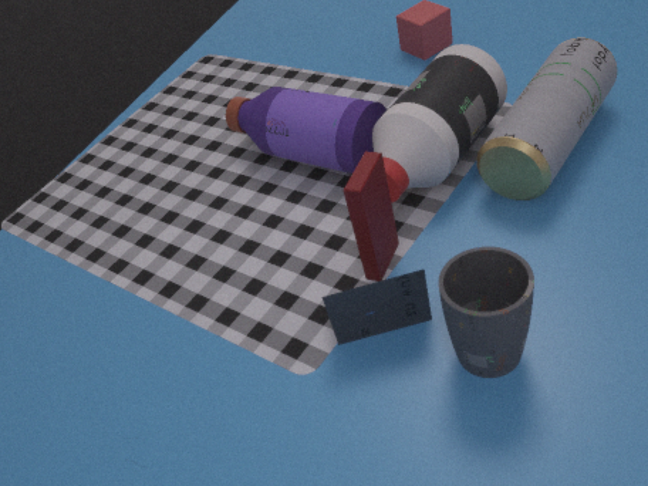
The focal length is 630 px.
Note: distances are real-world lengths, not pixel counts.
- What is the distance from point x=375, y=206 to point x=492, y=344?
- 118 mm
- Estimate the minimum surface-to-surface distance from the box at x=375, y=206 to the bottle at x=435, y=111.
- 20 mm
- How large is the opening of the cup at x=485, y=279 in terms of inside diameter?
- 43 mm
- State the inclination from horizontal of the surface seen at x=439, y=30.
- 90°
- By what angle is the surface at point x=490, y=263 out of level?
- 89°
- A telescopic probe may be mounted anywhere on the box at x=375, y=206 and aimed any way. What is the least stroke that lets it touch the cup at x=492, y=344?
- 67 mm
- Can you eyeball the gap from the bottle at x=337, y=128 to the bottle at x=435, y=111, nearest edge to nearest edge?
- 7 mm
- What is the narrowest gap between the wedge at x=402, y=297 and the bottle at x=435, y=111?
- 63 mm
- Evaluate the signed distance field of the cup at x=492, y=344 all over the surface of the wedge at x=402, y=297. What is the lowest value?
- 19 mm
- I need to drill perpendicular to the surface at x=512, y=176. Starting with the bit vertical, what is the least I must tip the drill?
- 90°
